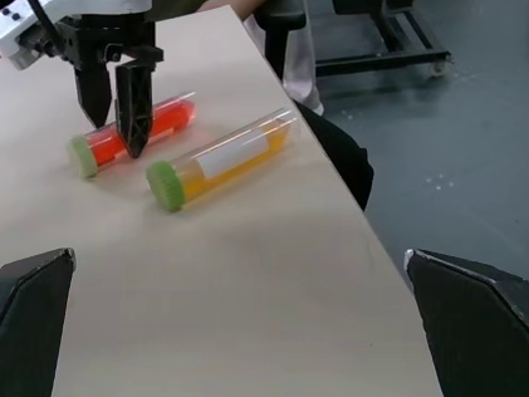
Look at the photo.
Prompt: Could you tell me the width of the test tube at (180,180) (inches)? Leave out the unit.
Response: 1.2

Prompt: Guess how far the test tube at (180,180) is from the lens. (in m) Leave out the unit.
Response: 0.353

